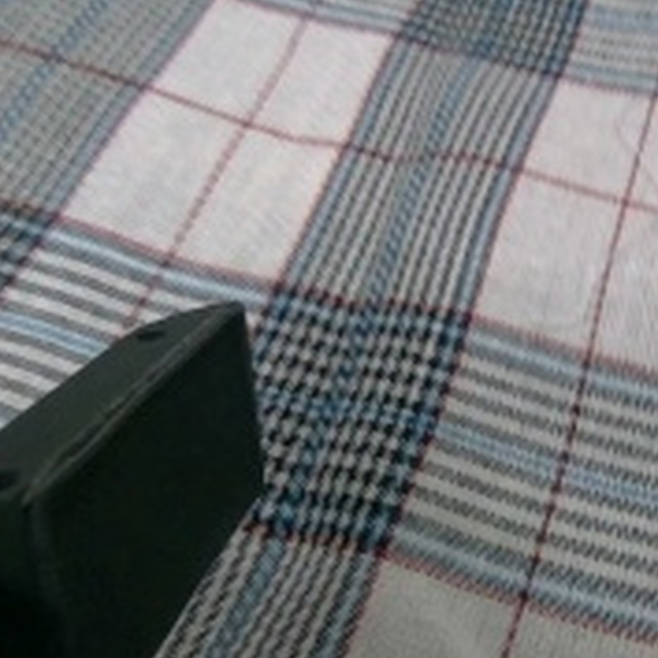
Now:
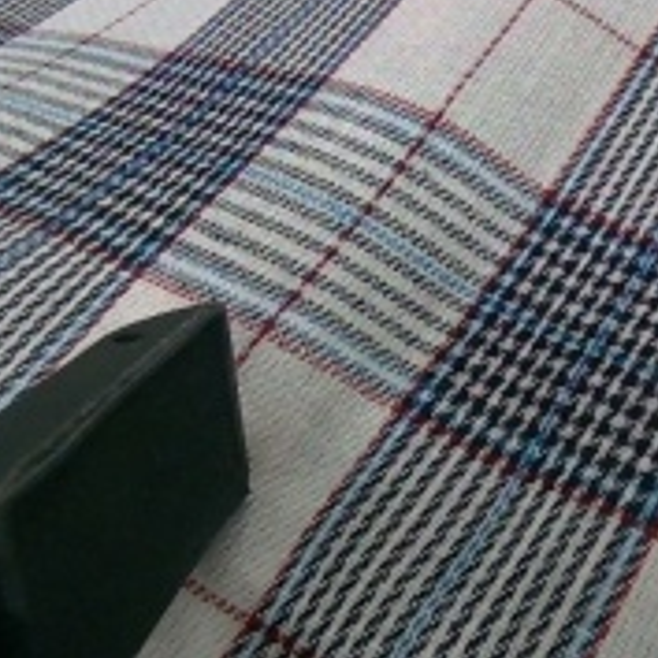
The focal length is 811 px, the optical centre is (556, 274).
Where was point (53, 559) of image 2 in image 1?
on the gripper
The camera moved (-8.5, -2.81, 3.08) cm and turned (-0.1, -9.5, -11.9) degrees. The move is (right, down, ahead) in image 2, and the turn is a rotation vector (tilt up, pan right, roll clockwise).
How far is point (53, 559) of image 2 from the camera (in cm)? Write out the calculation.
Same point in image 1: it moves with the camera, so can't triangulate
Estimated depth ≈ 5.8 cm
